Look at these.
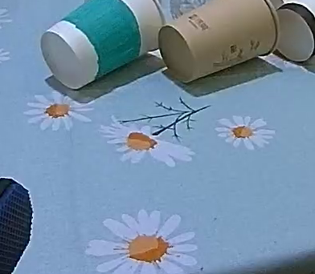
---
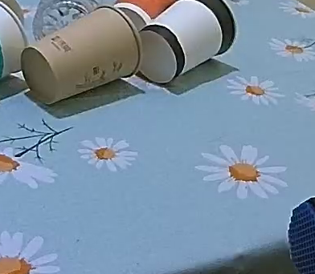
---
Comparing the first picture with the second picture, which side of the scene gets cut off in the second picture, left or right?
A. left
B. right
A.
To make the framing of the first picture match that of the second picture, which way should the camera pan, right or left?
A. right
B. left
A.
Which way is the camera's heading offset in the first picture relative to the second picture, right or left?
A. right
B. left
B.
